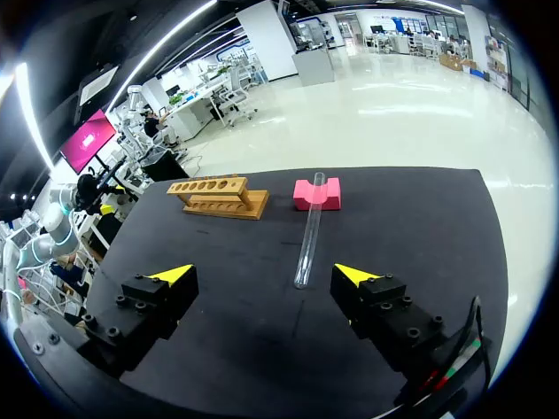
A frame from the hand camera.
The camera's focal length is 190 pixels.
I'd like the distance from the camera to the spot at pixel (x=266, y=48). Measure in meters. 3.54
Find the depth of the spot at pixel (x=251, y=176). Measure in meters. 0.47
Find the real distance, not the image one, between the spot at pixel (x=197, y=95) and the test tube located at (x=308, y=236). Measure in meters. 4.20
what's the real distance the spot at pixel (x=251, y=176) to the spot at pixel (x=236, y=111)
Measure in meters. 3.24
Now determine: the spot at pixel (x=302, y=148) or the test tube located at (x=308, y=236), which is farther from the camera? spot at pixel (x=302, y=148)
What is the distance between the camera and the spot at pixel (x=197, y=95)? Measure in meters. 3.19
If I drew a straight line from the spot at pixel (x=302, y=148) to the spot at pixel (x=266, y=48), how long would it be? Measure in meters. 4.00
